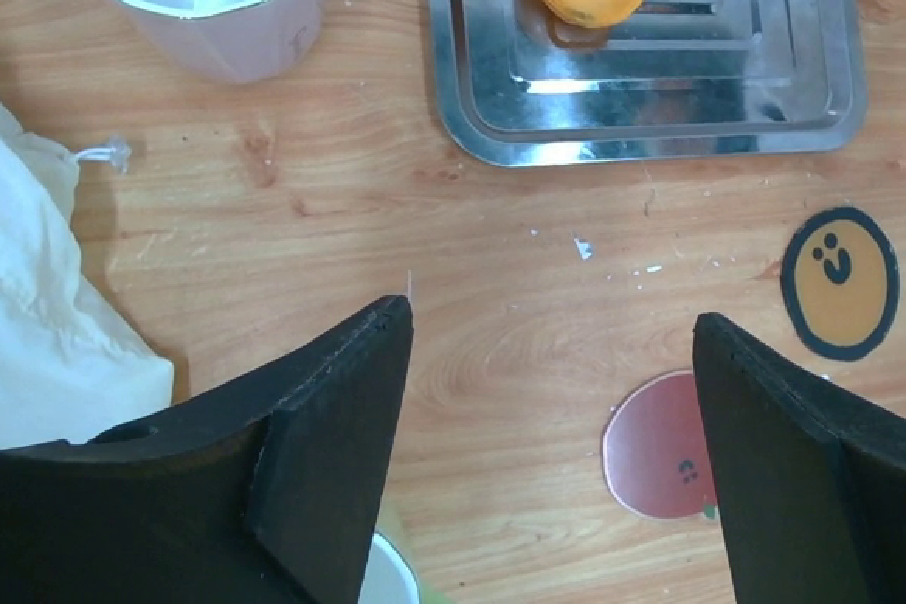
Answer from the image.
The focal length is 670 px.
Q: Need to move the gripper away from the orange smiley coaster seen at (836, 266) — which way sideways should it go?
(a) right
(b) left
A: b
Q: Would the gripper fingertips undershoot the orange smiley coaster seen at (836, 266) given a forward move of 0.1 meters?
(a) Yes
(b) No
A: a
